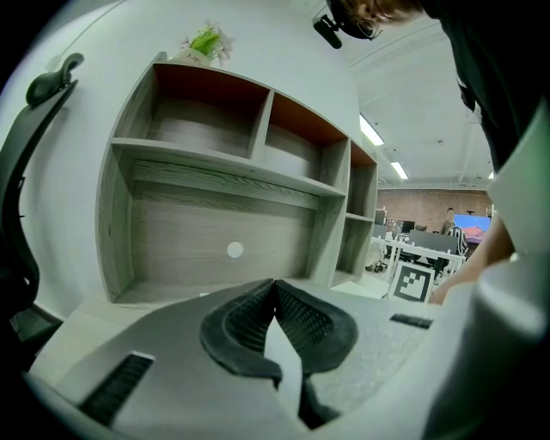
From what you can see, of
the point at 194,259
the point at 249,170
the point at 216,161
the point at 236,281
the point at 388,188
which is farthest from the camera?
the point at 388,188

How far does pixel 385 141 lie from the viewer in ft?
6.86

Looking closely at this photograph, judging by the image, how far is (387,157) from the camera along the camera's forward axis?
252.7 cm

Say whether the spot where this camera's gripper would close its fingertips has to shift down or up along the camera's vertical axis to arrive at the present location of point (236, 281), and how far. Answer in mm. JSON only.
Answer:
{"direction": "down", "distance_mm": 157}

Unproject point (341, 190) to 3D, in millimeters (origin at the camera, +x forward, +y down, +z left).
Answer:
(407, -94, -230)

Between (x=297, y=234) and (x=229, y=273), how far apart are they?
27.7 cm

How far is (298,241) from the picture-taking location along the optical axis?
490mm

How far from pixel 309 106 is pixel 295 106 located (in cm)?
25.7

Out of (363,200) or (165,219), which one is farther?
(363,200)

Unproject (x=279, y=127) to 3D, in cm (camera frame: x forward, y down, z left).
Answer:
(40.1, -31.7, -2.1)

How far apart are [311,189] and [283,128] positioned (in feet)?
0.80

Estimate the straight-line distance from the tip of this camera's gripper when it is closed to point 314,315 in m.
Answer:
0.05

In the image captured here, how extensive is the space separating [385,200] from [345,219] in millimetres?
5076

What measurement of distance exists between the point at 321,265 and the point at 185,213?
0.48m

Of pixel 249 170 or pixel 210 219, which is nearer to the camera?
pixel 249 170

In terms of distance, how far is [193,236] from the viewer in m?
0.33

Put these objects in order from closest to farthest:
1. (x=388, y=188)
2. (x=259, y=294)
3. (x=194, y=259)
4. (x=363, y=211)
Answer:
(x=259, y=294), (x=194, y=259), (x=363, y=211), (x=388, y=188)

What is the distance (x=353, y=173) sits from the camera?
23.98 inches

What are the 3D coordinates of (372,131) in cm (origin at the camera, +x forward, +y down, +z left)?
(153.4, -136.9, -156.5)

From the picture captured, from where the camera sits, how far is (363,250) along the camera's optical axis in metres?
0.54

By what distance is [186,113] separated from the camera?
0.27 m

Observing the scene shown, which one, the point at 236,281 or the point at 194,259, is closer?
the point at 194,259

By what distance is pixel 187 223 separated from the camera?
1.033ft

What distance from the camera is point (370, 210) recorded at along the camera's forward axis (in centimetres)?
52.3

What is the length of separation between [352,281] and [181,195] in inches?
27.89

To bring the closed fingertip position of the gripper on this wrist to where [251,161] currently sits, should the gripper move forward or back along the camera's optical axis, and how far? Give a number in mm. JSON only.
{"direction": "forward", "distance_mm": 136}

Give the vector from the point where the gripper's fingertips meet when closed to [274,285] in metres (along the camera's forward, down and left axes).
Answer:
(-0.010, 0.003, 0.007)
